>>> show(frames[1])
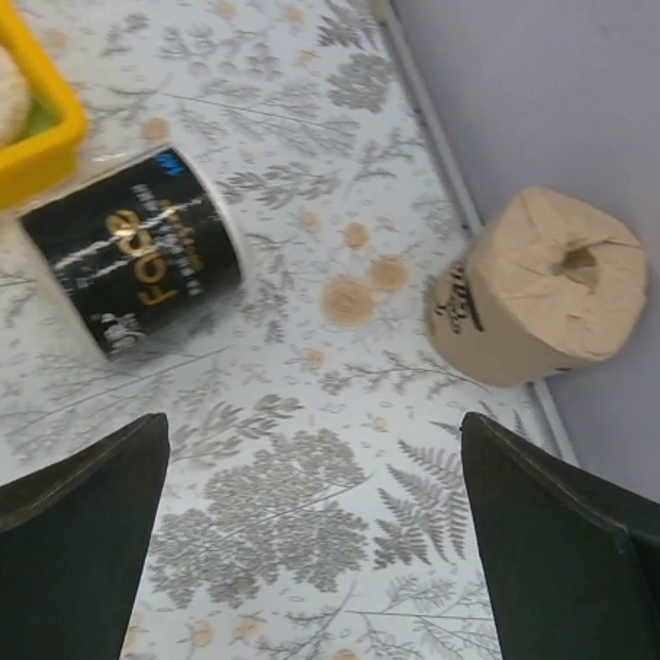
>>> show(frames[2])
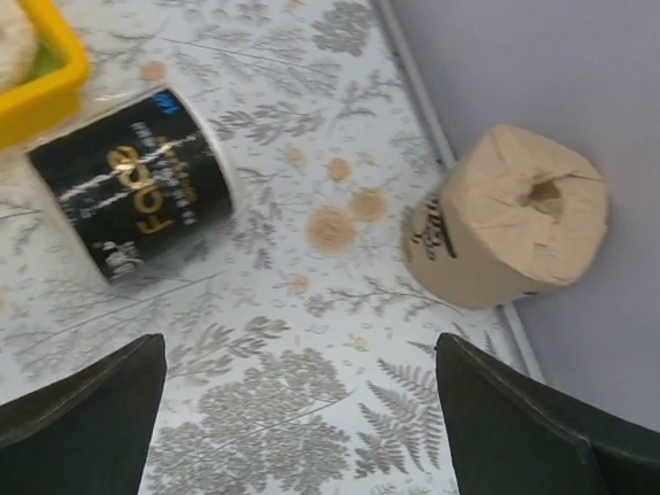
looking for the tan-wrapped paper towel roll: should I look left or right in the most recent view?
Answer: right
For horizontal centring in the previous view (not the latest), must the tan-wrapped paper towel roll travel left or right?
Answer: left
